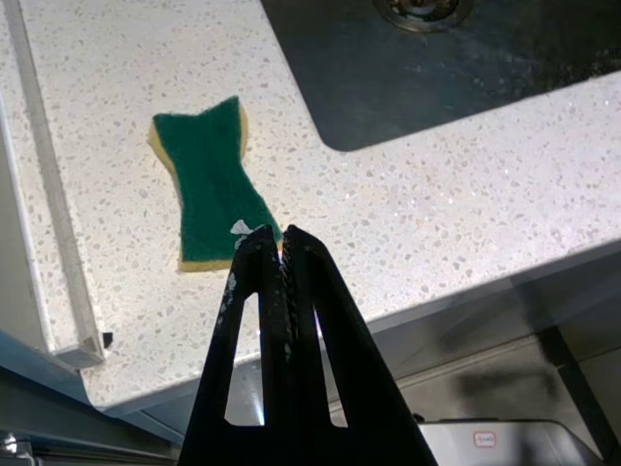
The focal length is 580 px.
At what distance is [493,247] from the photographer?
0.33 meters

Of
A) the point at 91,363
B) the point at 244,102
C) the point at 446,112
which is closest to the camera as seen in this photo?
the point at 91,363

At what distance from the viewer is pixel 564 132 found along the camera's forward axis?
1.200 ft

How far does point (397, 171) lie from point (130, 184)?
152 millimetres

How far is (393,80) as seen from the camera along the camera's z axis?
659 mm

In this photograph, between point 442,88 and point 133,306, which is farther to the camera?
point 442,88

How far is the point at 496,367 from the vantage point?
3.925 feet

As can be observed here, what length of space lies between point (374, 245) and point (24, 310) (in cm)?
18.1

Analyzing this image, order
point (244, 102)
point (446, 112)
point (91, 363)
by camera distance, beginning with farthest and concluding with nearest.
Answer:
point (446, 112) → point (244, 102) → point (91, 363)

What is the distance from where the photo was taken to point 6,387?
0.889 ft

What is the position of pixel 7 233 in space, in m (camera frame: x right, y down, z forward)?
(-0.131, 0.000, 0.235)

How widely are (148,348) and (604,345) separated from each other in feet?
2.99

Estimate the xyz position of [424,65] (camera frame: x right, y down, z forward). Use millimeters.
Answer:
(122, -182, 671)

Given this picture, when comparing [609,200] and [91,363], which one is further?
[609,200]

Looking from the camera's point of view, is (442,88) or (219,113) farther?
(442,88)

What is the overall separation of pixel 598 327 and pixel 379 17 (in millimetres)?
642

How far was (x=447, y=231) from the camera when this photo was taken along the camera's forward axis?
0.33 m

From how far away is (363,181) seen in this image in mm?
333

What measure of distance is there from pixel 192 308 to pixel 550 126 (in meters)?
0.24

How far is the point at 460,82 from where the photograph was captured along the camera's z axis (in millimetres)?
666

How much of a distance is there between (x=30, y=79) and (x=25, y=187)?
76 mm

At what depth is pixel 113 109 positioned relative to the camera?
342 millimetres

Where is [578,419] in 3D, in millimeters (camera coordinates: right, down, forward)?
(510, 362, 1161)
